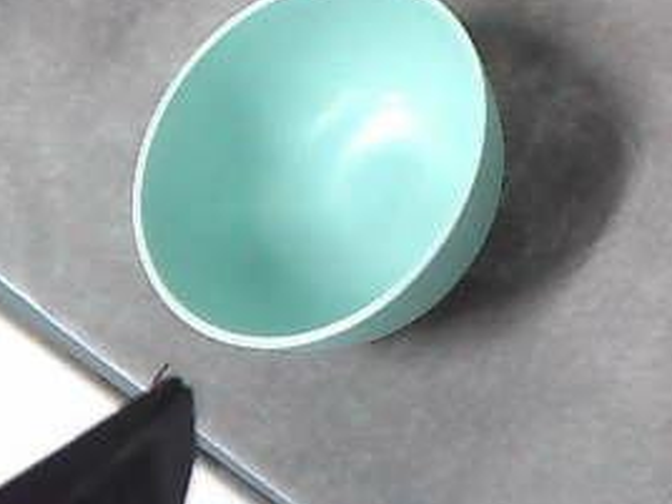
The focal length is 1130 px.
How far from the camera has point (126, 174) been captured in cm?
44.9

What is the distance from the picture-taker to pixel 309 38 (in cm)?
37.7

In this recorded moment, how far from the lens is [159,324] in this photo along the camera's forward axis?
41.7 cm

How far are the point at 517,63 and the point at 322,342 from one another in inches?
4.88

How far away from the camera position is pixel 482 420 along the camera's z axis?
34.2 centimetres

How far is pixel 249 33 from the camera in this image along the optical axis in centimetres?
37.2

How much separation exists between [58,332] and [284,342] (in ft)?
0.518

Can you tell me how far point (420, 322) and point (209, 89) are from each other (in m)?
0.103

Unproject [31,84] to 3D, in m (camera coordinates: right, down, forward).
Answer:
(-0.126, -0.071, 0.492)

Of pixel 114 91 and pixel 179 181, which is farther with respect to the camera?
pixel 114 91

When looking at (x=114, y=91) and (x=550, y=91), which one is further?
(x=114, y=91)

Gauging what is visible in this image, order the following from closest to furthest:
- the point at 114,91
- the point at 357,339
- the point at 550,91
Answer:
the point at 357,339 < the point at 550,91 < the point at 114,91

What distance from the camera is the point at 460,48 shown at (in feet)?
1.084

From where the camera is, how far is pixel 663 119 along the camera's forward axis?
1.120 feet

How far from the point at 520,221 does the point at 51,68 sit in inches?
9.09

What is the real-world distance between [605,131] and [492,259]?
54 mm

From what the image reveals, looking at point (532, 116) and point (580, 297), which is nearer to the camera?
point (580, 297)

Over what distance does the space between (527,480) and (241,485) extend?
0.101 metres

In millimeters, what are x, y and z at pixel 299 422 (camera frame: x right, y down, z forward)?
(-11, 54, 375)

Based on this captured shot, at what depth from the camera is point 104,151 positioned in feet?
1.504

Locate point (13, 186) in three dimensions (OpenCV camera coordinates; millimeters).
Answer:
(-127, -27, 475)

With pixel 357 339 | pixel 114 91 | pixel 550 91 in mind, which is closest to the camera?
pixel 357 339

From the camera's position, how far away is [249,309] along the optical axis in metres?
0.350
